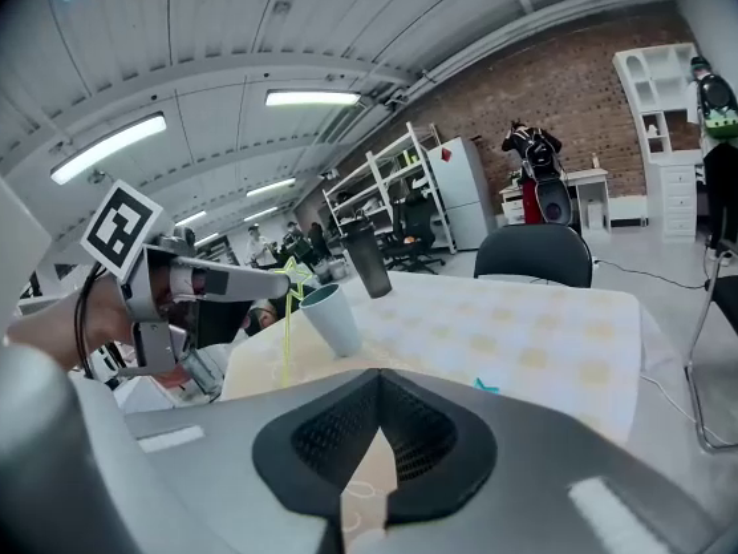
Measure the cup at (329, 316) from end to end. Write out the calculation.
Real size ~ 13.5 cm
Edge pixels: (317, 290), (349, 355)
Apparent size = sqrt((349 - 317)**2 + (355 - 290)**2) = 72 px
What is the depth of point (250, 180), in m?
3.87
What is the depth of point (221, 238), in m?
4.39
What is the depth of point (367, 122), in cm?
308.3
